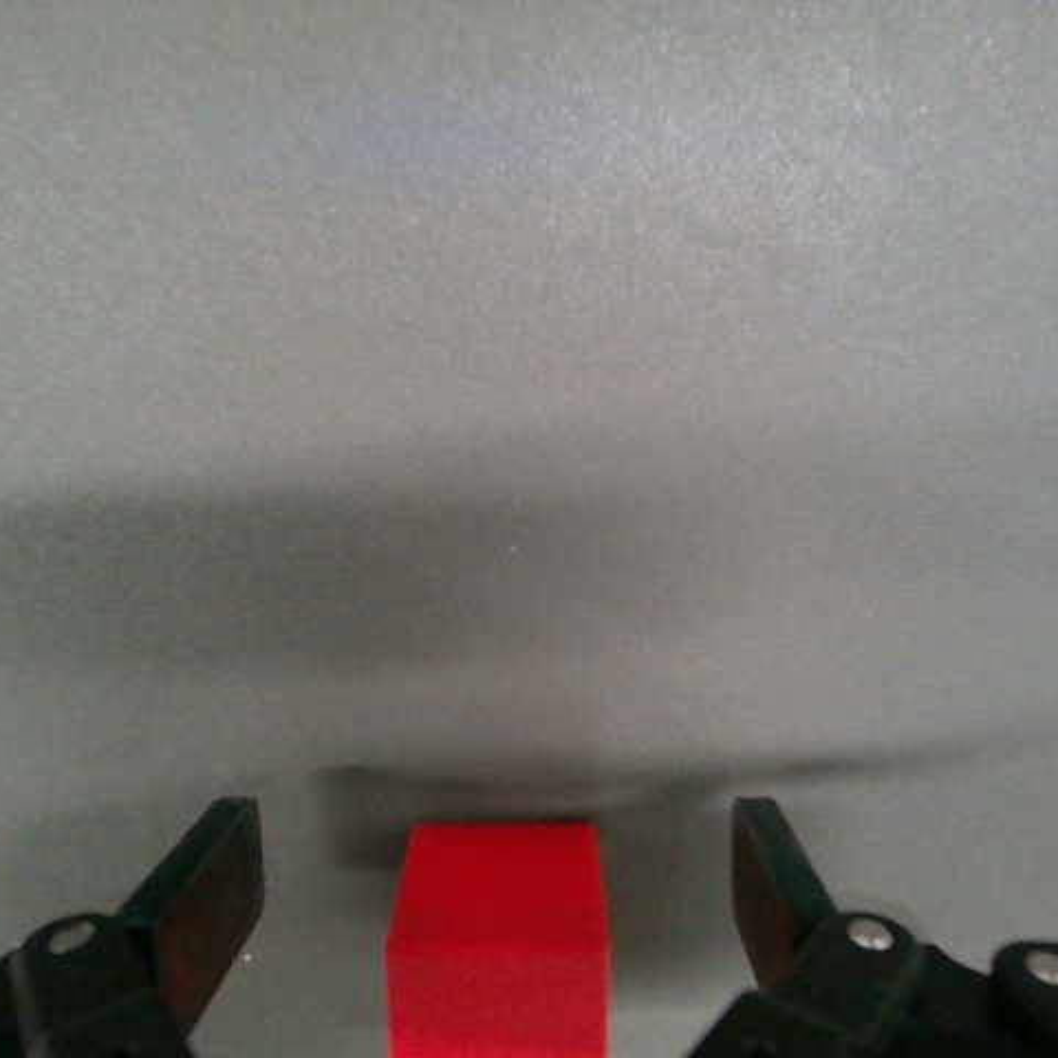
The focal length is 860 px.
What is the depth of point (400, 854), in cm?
16.4
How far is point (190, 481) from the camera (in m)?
0.151
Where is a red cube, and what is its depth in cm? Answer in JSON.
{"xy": [503, 933], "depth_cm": 12.9}
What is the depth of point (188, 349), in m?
0.147
